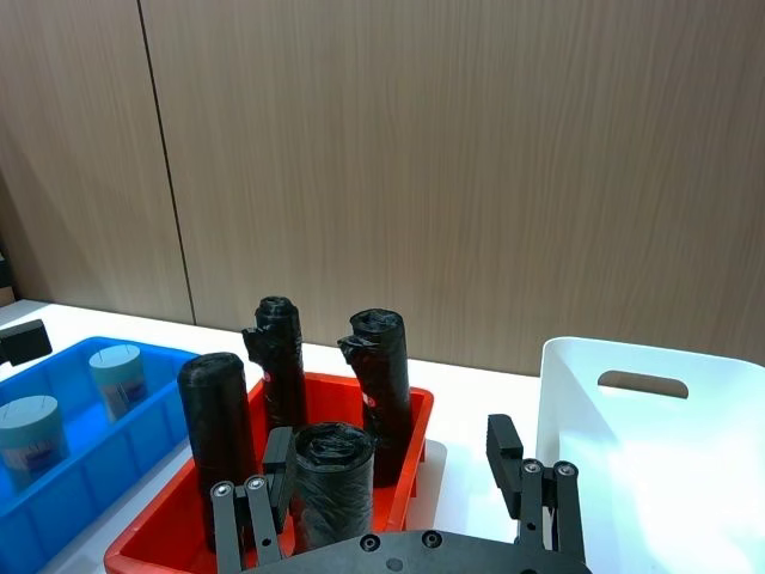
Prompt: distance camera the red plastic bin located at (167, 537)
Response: 33.5 cm

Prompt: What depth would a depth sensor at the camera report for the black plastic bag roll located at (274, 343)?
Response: 42.5 cm

